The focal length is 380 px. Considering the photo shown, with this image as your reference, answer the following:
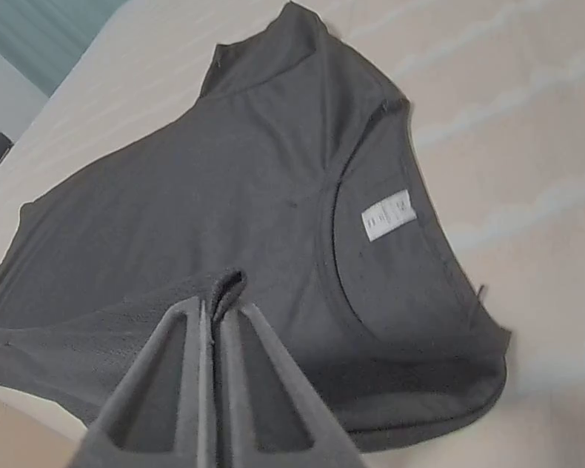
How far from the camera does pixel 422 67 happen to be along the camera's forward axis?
0.28m

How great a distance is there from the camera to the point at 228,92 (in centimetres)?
39.5

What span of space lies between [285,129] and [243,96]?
8.7cm

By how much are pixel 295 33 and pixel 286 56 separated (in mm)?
26

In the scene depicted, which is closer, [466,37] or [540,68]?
[540,68]

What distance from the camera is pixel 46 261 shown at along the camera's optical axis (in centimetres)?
43.9

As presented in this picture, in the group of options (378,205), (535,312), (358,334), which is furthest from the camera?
(378,205)

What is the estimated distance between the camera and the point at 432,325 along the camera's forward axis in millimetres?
193

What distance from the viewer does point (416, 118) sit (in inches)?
10.21

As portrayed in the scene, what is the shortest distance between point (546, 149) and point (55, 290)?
0.46 meters

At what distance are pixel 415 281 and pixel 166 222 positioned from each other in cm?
22.8

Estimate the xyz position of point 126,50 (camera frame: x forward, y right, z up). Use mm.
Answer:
(804, -404, 436)

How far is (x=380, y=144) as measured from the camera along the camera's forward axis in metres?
0.26

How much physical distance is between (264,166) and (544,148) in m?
0.20

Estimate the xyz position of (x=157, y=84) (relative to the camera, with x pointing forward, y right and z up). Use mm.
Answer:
(551, -212, 232)

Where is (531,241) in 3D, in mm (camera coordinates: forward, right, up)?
(187, 119, -10)

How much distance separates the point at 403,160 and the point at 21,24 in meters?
2.63

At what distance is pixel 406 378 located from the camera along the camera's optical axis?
0.19 metres

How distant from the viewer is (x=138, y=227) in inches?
14.46

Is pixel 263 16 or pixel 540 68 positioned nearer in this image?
pixel 540 68

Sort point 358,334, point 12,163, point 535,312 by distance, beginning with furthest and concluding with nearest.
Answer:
point 12,163 → point 358,334 → point 535,312

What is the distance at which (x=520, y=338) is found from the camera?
17.2cm

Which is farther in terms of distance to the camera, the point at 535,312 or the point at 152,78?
the point at 152,78
